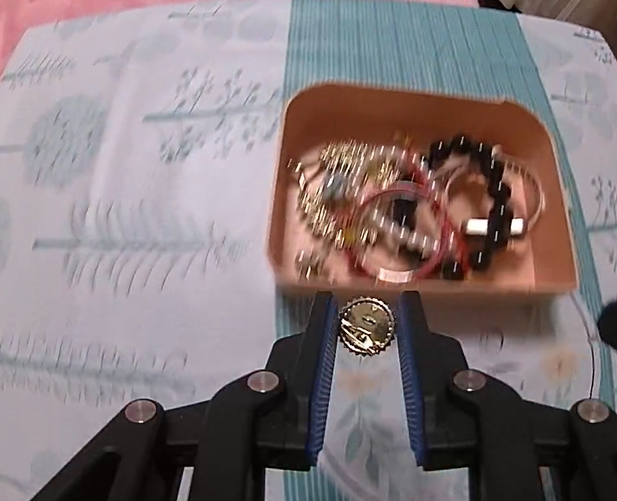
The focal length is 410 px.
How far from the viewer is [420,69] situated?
0.302 m

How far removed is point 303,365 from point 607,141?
35.4 cm

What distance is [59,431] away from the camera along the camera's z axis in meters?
0.214

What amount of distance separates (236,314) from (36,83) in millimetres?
287

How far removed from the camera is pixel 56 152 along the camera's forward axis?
27.4cm

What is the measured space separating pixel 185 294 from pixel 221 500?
0.201m

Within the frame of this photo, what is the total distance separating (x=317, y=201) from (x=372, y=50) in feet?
0.490

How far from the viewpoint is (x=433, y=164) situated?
0.256 m

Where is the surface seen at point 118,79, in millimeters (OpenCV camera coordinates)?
(-165, -135, 295)

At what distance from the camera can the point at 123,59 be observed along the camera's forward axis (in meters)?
0.302

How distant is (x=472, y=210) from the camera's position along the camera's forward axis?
262mm

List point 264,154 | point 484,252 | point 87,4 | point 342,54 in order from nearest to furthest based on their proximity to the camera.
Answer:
point 484,252, point 264,154, point 342,54, point 87,4

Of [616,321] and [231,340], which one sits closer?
[616,321]

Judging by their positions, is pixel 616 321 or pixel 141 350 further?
pixel 141 350

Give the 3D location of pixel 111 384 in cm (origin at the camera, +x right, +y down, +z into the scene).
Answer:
(-12.5, 8.7, 22.6)

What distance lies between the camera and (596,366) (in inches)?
9.03

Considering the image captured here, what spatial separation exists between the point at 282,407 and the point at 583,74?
413mm

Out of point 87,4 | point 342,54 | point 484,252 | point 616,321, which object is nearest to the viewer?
point 616,321

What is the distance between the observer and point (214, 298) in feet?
0.804

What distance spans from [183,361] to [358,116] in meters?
0.194

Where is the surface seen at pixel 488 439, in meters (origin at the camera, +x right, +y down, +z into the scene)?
(0.030, 0.035, 0.062)

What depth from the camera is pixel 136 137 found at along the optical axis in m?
0.278

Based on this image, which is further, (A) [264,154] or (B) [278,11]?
(B) [278,11]
